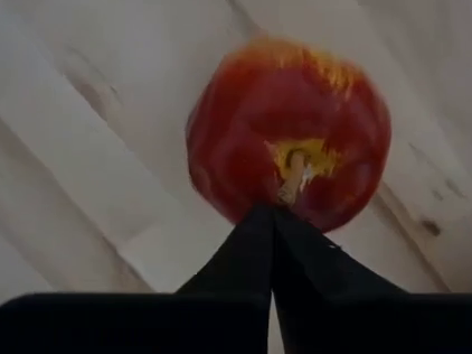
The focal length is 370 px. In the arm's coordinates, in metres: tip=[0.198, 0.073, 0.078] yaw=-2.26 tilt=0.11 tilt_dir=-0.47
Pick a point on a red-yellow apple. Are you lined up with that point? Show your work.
Red-yellow apple: at (289, 130)
Where the gripper would land: (260, 147)
Gap right in the picture: about 0.006 m
Gap up in the picture: about 0.024 m
Picture right, in the arm's axes = (cos(yaw), sin(yaw)) = (cos(-2.26), sin(-2.26)) = (-0.636, -0.772)
Picture up, in the arm's axes = (-sin(yaw), cos(yaw)) = (0.772, -0.636)
Move = gap right * picture right + gap up * picture up = 0.006 * (-0.636, -0.772) + 0.024 * (0.772, -0.636) = (0.015, -0.020) m
Target = tip + move = (0.198, 0.073) + (0.015, -0.020) = (0.213, 0.053) m
Distance to move = sqrt(0.015^2 + (-0.020)^2) = 0.025 m
Lined up (within 0.02 m)? 0.025 >= 0.02, so no
